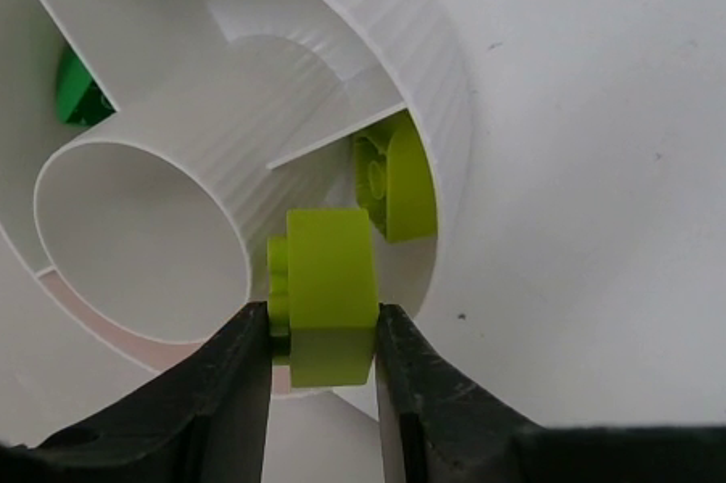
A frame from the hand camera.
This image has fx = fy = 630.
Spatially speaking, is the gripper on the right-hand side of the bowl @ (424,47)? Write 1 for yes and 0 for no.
0

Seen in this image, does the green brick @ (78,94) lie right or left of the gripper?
left

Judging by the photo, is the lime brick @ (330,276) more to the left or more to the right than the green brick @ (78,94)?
right

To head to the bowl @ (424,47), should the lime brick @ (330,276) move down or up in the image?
up

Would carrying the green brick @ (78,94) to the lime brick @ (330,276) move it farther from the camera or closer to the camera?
closer

